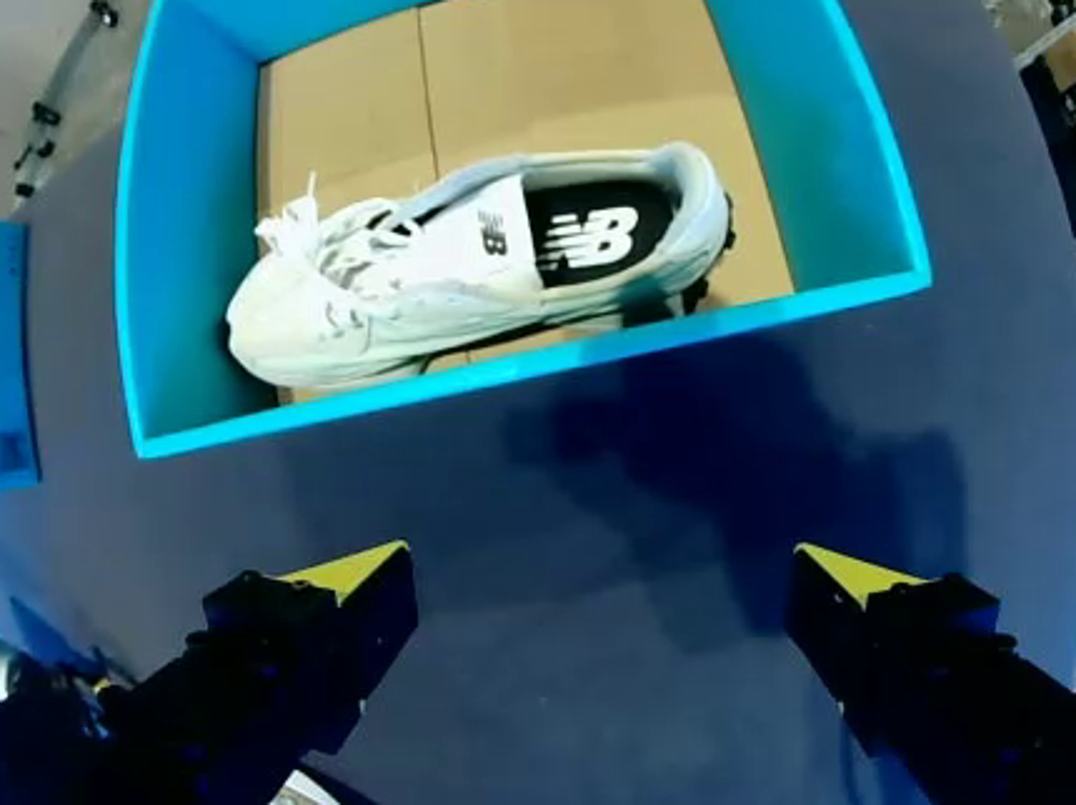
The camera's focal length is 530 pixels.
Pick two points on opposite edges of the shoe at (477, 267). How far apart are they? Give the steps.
Physical size ≈ 7.9 cm
Endpoints: (461, 170), (490, 341)
Size in the image = √((490 − 461)² + (341 − 170)²) = 173 px
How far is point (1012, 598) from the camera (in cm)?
32.6
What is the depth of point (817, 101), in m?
0.23
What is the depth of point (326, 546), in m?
0.32
